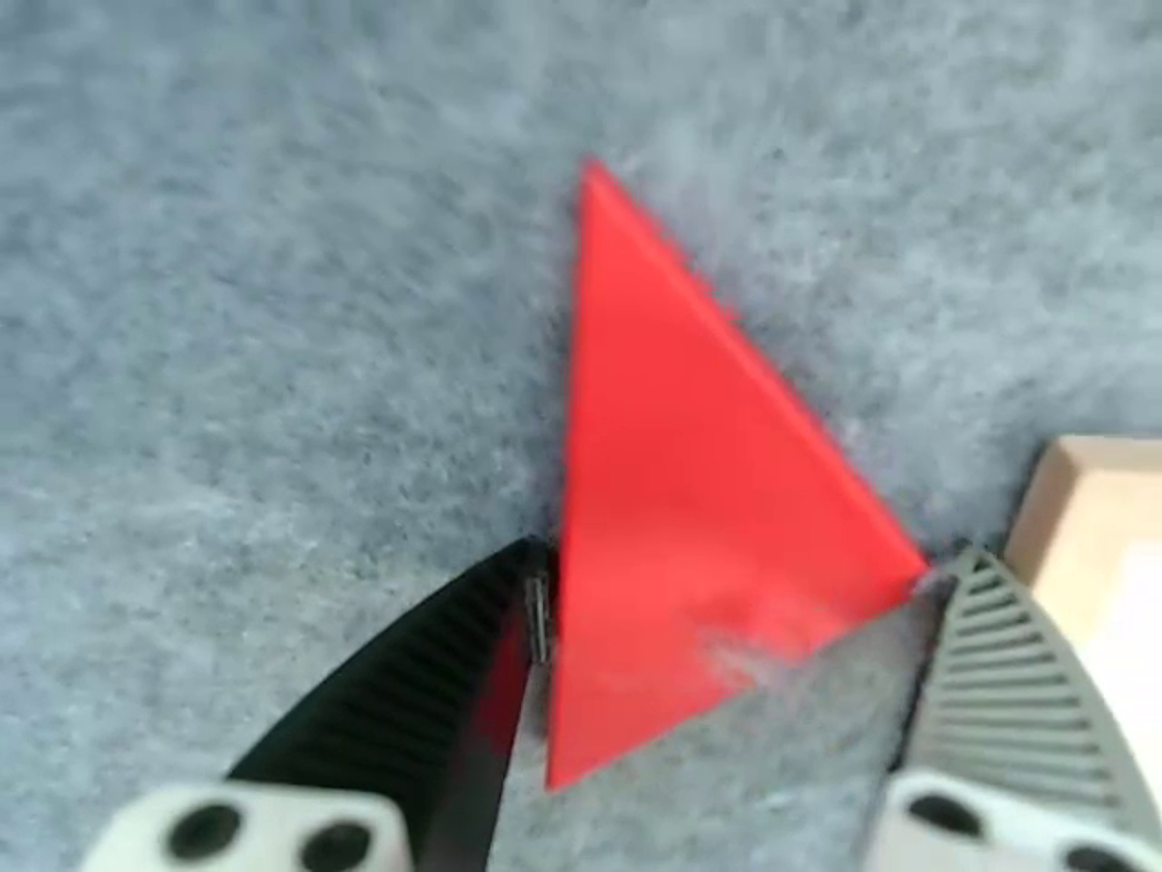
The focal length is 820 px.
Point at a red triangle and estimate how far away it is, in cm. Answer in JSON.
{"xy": [690, 489], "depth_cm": 11.7}
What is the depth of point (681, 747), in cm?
15.1
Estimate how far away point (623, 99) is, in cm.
10.2
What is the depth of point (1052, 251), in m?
0.108
